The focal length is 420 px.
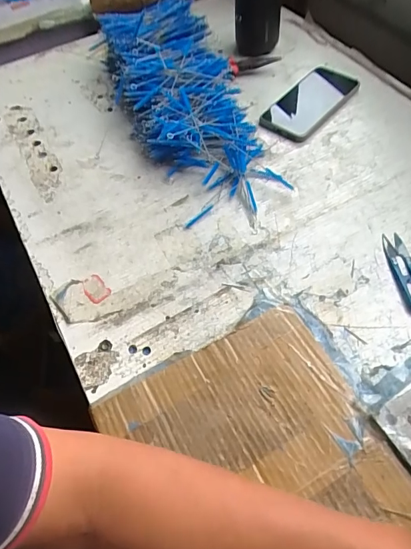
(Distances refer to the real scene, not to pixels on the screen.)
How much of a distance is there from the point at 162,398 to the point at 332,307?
0.20 metres

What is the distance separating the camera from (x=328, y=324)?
425mm

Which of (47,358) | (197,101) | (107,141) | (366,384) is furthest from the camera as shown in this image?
(47,358)

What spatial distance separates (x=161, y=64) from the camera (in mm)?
575

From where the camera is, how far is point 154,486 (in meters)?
0.29

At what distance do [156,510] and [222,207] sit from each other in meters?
0.34

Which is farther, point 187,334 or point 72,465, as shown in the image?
point 187,334

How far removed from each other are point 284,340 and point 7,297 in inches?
36.15

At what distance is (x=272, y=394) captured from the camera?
1.267 ft

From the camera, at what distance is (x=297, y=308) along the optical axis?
1.423 ft

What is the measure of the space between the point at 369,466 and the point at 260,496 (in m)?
0.11

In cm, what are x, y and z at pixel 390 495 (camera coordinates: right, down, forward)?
(14.9, 17.8, 33.5)

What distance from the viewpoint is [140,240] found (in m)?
0.50

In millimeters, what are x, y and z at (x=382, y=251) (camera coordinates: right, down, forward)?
(202, -26, 474)

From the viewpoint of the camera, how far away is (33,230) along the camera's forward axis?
528 millimetres

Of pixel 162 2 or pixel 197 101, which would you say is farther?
pixel 162 2

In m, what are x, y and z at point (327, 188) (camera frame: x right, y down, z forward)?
(0.156, -0.109, 0.528)

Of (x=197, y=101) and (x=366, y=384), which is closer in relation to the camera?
(x=366, y=384)

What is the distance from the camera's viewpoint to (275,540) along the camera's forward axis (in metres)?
0.28

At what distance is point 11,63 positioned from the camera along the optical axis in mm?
764

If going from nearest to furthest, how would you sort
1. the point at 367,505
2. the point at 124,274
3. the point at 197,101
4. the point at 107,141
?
the point at 367,505 < the point at 124,274 < the point at 197,101 < the point at 107,141

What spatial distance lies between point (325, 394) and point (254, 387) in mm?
65

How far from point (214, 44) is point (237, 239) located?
33.7cm
